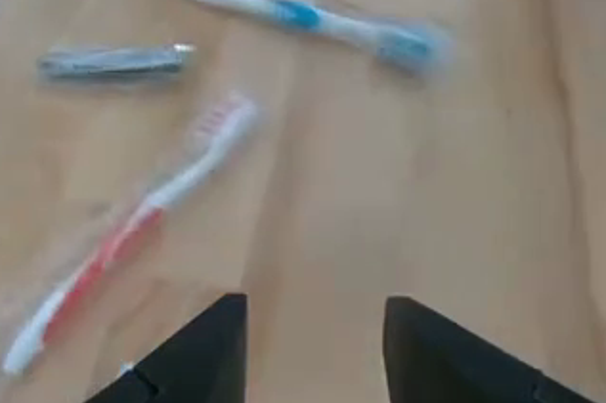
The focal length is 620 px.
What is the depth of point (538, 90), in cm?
31.1
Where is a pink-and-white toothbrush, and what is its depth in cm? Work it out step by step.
Location: (224, 125)
Edges: (10, 374), (247, 99)
Span in the image = sqrt((247 - 10)^2 + (374 - 99)^2) = 363 px
Actual span ≈ 16.3 cm
Distance = focal length * actual span / span in the image = 620 * 16.3 / 363 = 27.8 cm
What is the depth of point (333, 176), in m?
0.28
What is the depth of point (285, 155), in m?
0.29
